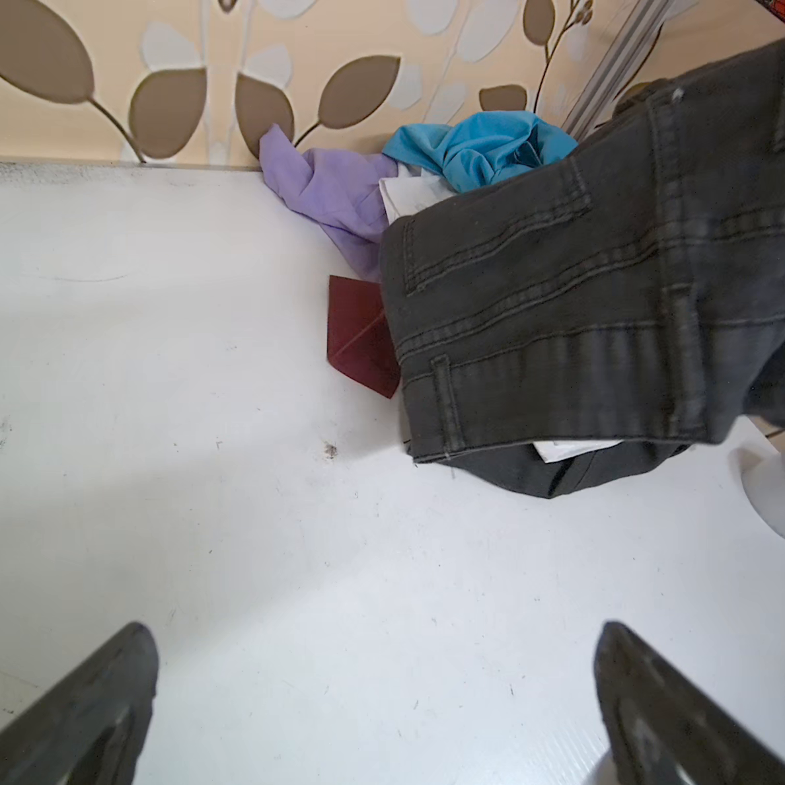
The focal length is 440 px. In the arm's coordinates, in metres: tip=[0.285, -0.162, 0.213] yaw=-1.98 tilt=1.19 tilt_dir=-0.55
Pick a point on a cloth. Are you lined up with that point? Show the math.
Cloth: at (606, 299)
Where the gripper would land if it went straight down: (248, 737)
Error right in the picture ≈ 0.149 m
Error up in the picture ≈ 0.184 m
Picture right, in the arm's axes = (cos(yaw), sin(yaw)) = (cos(-1.98), sin(-1.98)) = (-0.398, -0.917)
Picture up, in the arm's axes = (-sin(yaw), cos(yaw)) = (0.917, -0.398)
Move = error right × picture right + error up × picture up = 0.149 × (-0.398, -0.917) + 0.184 × (0.917, -0.398) = (0.109, -0.210) m
Goal = tip + move = (0.285, -0.162) + (0.109, -0.210) = (0.394, -0.372) m
Length of the move = √(0.109² + (-0.210)²) = 0.237 m
Lined up (within 0.02 m)? 0.237 ≥ 0.02, so no
